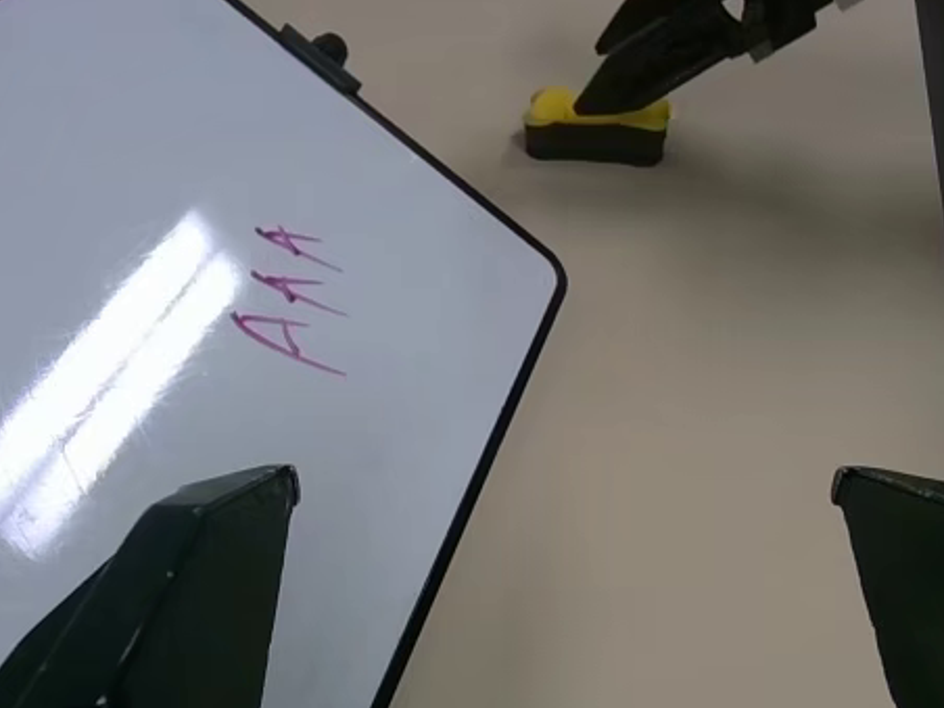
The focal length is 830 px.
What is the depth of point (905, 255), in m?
0.374
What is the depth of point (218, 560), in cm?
7.6
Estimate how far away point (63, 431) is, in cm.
19.4
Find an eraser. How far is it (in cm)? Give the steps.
Location: (633, 136)
Opposite edges: (524, 122), (664, 131)
Size in pixels = √((664 − 524)² + (131 − 122)²) = 140 px
True size ≈ 6.3 cm
Depth = focal length × true size ÷ size in pixels = 830 × 6.3 ÷ 140 = 37.4 cm
